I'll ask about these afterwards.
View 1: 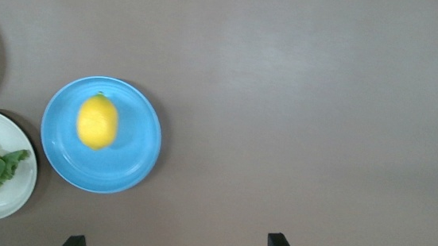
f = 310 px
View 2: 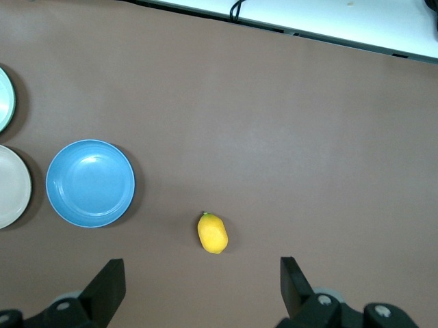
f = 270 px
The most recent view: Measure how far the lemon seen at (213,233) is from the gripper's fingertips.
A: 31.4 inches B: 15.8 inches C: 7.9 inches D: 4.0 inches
B

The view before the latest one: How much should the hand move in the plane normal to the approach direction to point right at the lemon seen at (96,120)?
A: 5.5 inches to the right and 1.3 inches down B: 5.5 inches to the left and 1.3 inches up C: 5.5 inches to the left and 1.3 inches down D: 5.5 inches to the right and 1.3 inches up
B

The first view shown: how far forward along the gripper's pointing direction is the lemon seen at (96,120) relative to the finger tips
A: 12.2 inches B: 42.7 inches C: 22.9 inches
A

